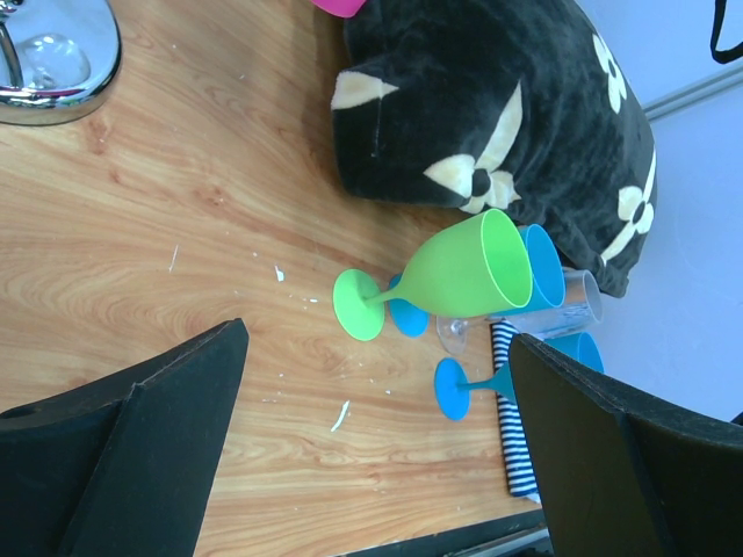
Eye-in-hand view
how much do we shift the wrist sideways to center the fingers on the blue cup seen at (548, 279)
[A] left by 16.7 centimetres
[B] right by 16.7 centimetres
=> B
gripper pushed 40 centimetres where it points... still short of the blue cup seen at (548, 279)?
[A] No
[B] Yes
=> A
